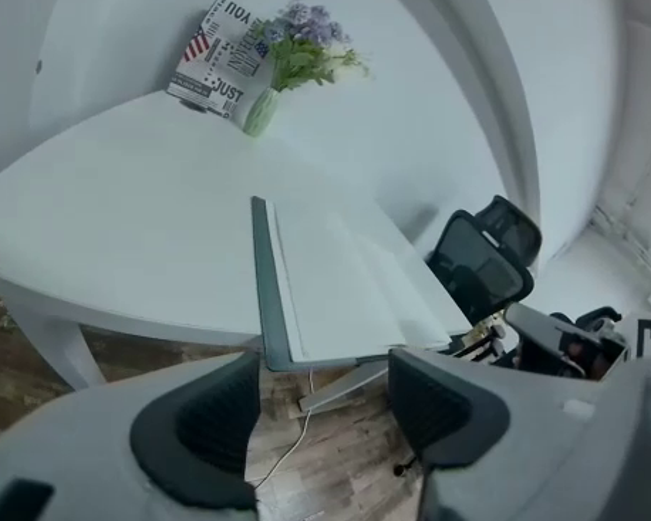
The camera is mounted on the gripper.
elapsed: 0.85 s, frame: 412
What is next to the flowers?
A black-and-white printed item with a flag design is next to the flowers.
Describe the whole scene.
A wide-angle view shows a white table with a large open book or folder of blank white pages, a vase of purple and white flowers, and a printed black-and-white item with a flag design. Dark office chairs and another desk area are visible to the right, above a wood-look floor. Two dark gripper fingers reach in from the bottom.
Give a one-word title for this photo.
Workspace
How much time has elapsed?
The elapsed time is 0.85 s.
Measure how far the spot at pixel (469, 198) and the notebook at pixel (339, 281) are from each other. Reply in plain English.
About 1.213 m apart.
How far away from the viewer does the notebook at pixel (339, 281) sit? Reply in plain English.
It's about 0.231 m away.
